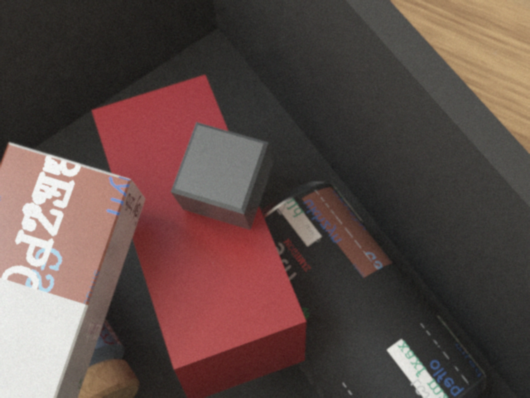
camera proximity pixel <136, 224> vs pixel <354, 206> - Pixel <136, 224>.
Euclidean the block at <198, 257>–pixel <354, 206> - 6 in.
farther from camera (pixel <70, 207> vs pixel <289, 373>) - Pixel <289, 373>.
the block at <198, 257> range from camera - 12 in.
viewer distance to pixel <115, 186> - 11 in.
viewer distance to pixel <506, 206> - 11 in.
depth to pixel <124, 2> - 16 in.
